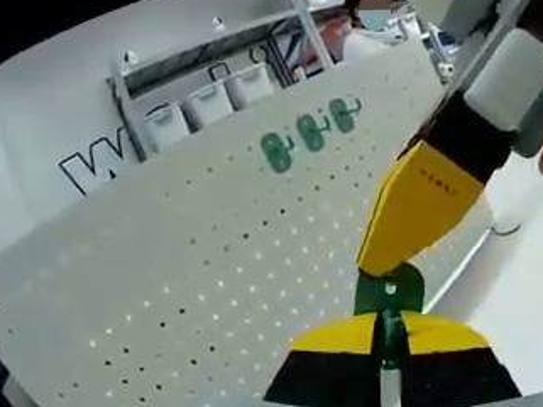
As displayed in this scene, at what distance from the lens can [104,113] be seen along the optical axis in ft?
8.185

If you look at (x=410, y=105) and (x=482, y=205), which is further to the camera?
(x=482, y=205)

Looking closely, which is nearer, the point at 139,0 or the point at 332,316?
the point at 332,316

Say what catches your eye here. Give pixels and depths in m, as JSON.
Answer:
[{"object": "pegboard", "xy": [197, 265], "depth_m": 0.358}]

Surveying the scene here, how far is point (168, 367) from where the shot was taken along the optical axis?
340 millimetres

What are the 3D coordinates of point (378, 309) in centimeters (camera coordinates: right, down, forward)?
(3.6, 3.9, 12.1)

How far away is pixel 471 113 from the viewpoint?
0.097m

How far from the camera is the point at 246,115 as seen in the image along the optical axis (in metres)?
0.379

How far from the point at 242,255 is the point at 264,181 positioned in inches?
3.26

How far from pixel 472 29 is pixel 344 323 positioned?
143 mm

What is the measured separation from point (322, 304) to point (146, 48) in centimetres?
280.9

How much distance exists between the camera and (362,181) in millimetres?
442

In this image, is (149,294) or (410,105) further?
(410,105)

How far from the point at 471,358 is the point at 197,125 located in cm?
236.7

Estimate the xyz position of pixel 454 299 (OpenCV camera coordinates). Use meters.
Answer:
(0.259, 0.153, 0.471)

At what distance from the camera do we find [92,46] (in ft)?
7.988

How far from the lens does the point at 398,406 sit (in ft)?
1.186

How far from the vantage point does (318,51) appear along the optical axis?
251.4 cm
